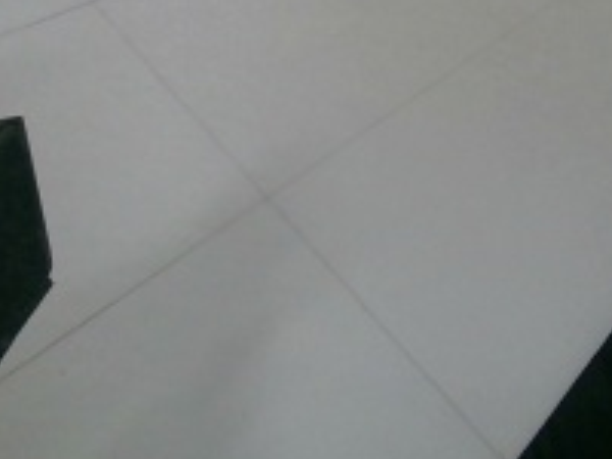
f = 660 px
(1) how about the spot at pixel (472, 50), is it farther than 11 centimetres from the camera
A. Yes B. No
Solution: A
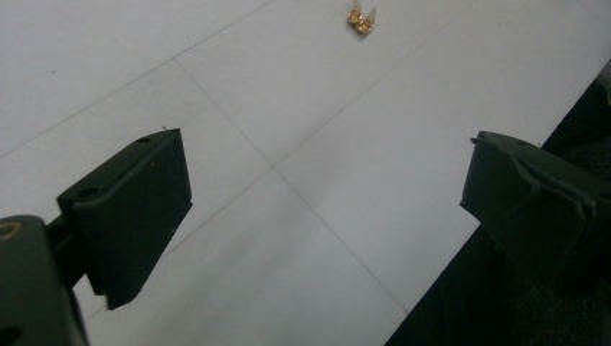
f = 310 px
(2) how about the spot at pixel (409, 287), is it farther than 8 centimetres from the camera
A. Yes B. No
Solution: A
